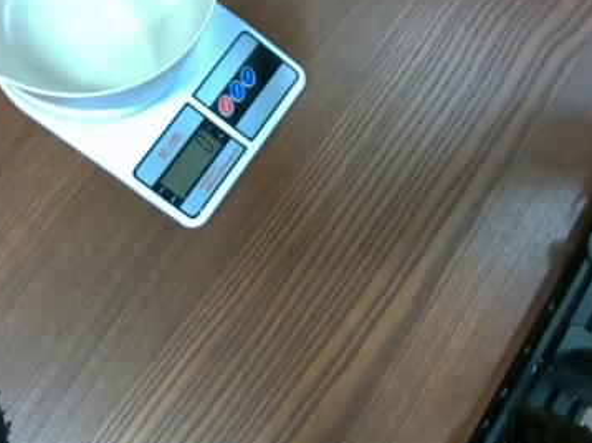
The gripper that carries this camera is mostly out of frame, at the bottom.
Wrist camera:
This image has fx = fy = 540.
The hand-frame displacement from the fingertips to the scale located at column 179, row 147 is 0.06 m left, 0.04 m down and 0.30 m forward.
